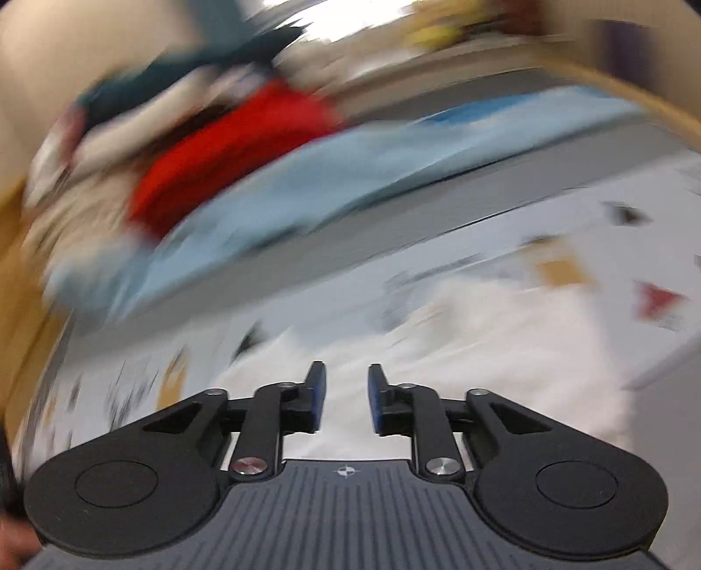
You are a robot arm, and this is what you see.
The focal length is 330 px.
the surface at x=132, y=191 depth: 74.8 centimeters
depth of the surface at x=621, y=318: 27.3 centimeters
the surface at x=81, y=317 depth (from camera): 81.3 centimeters
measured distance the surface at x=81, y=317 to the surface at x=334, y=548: 116.4 centimeters
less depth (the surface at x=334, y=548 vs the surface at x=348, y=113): the surface at x=334, y=548
